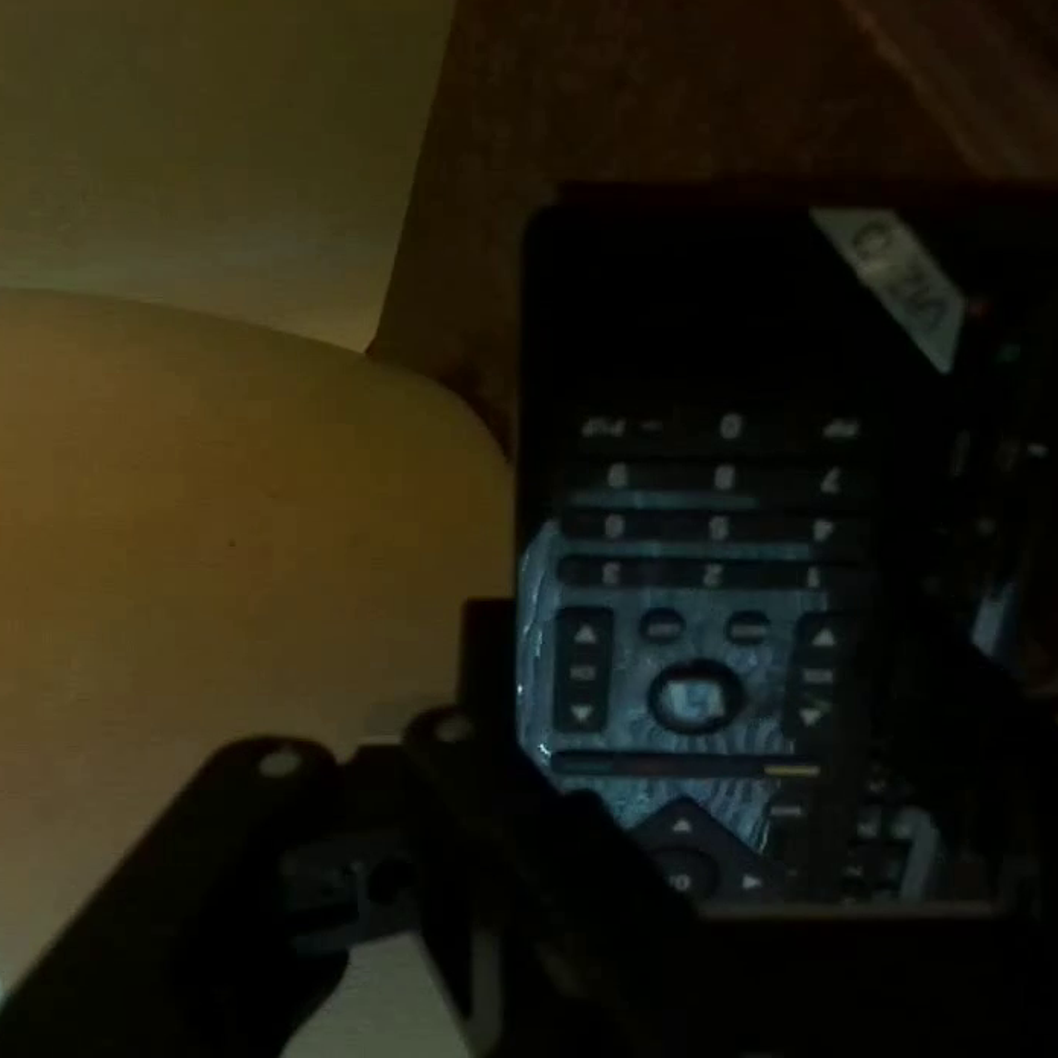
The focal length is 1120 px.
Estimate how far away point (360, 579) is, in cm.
28.5
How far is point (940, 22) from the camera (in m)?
0.17
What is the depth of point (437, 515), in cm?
30.0
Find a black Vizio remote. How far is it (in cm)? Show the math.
Position in the image: (813, 360)
Edges: (520, 539), (1030, 550)
Span in pixels = sqrt((1030 - 520)**2 + (550 - 539)**2) = 510 px
True span ~ 6.8 cm
Distance from the camera = focal length * true span / span in pixels = 1120 * 6.8 / 510 = 14.9 cm
